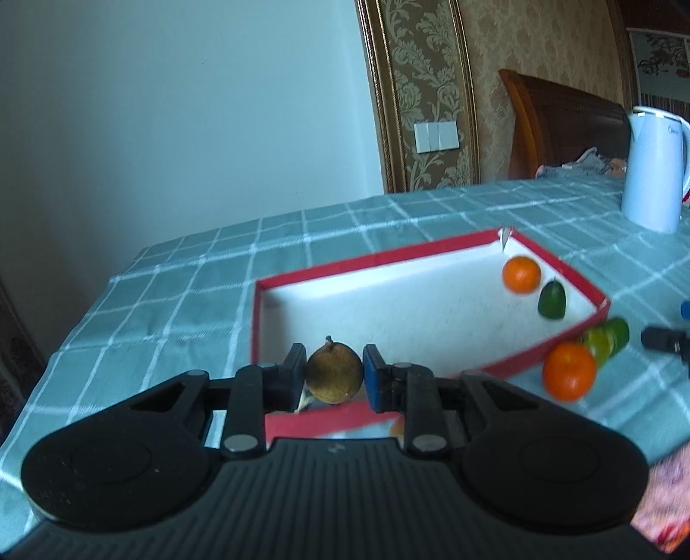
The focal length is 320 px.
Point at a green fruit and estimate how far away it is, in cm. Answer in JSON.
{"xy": [552, 298], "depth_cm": 25.2}
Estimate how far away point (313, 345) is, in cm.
28.5
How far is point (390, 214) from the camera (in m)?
0.579
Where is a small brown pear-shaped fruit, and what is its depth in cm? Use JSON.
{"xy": [334, 372], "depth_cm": 13.9}
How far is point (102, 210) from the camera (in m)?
0.686
